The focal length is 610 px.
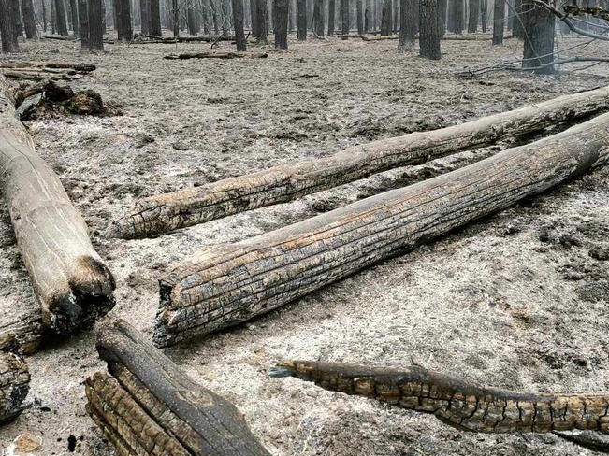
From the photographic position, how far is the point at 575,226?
10.4 ft

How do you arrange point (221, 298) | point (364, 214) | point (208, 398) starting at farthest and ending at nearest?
1. point (364, 214)
2. point (221, 298)
3. point (208, 398)

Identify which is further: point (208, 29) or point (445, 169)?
point (208, 29)

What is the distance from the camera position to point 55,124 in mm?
5204

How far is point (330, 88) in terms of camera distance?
717cm

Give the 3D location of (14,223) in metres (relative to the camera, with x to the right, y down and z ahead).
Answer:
(-1.34, -0.02, 2.77)

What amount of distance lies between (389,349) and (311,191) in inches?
50.7

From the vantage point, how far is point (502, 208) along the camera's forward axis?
326cm

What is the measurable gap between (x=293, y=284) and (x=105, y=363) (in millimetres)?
724

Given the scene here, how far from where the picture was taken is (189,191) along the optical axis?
9.42 ft

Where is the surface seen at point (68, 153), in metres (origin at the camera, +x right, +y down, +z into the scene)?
(-1.73, -0.55, 4.37)

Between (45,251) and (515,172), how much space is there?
237 cm

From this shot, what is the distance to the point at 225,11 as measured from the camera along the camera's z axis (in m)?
26.4

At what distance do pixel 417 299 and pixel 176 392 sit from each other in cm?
123

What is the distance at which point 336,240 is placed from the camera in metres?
2.50

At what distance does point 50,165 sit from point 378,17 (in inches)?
1272

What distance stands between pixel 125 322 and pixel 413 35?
11.9 metres

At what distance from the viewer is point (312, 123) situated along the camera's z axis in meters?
5.19

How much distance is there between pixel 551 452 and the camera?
170 centimetres

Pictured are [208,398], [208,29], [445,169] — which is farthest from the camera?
[208,29]

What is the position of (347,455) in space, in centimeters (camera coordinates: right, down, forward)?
(11, 58, 165)

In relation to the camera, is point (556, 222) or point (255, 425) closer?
point (255, 425)

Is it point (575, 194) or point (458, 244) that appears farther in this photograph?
point (575, 194)
